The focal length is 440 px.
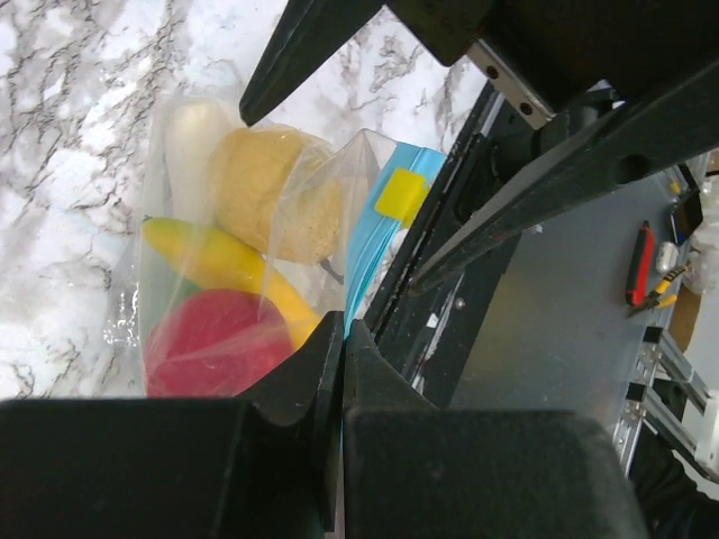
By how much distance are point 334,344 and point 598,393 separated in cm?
69.9

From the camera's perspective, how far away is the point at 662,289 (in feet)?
2.48

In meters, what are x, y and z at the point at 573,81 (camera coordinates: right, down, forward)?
(0.075, -0.069, 0.156)

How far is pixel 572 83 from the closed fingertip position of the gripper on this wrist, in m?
0.12

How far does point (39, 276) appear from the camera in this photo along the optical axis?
11.12 inches

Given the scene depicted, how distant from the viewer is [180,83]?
0.33 meters

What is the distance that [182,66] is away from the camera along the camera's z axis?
0.33 metres

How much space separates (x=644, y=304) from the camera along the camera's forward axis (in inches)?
29.47

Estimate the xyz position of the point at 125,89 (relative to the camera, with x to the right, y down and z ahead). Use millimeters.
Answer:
(-169, -132, 310)

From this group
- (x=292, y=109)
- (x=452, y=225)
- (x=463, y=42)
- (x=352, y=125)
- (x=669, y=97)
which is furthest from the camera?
(x=452, y=225)

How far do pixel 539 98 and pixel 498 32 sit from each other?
0.03 m

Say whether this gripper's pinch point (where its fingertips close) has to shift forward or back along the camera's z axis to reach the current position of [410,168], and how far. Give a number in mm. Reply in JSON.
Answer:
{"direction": "back", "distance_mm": 19}

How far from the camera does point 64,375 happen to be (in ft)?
0.95

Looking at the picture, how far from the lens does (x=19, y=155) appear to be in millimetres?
276

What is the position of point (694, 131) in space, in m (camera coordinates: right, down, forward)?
(0.083, -0.036, 0.109)

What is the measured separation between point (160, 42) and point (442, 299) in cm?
35.2

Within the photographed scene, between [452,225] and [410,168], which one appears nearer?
[410,168]

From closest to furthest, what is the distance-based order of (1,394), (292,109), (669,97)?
(669,97) < (1,394) < (292,109)

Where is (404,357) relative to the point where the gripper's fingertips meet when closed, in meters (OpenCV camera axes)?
(0.051, 0.068, 0.310)

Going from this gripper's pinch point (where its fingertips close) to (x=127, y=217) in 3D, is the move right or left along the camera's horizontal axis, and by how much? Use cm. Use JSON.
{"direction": "left", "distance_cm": 16.1}

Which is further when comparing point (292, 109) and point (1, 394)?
point (292, 109)

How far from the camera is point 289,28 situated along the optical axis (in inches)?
5.45

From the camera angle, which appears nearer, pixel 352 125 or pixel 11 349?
pixel 11 349

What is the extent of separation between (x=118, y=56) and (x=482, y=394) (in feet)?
1.59

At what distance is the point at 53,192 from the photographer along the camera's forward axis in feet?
0.94

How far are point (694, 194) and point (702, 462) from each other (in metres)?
0.52
